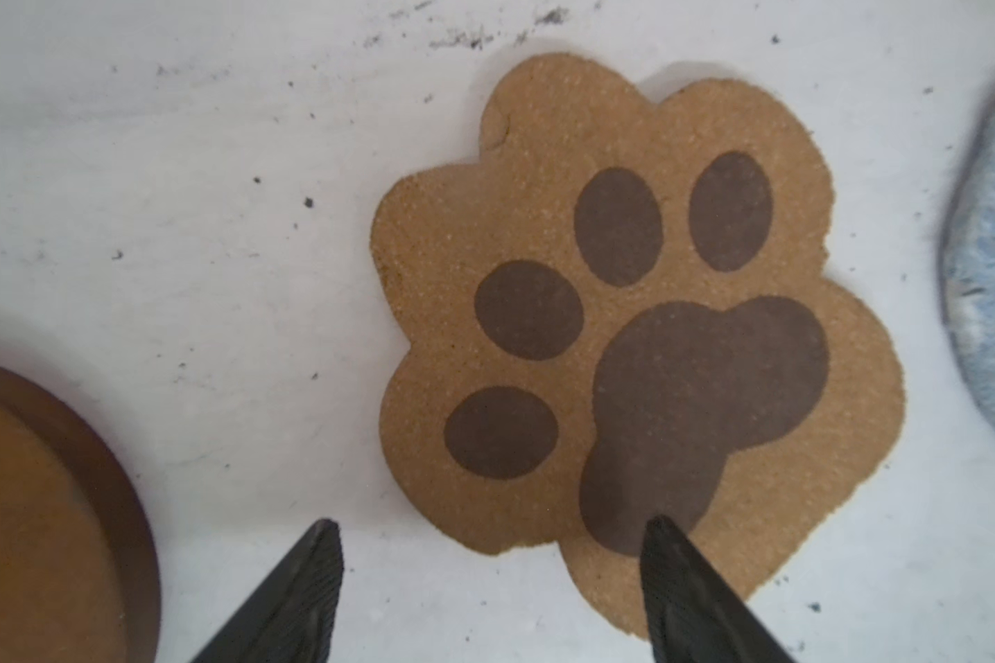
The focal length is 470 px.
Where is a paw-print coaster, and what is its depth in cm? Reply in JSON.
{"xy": [643, 364], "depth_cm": 10.7}
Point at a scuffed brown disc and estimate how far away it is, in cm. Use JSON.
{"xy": [0, 555], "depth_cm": 9.7}
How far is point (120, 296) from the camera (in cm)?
10.7
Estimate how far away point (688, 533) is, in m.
0.108
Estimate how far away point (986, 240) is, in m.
0.110
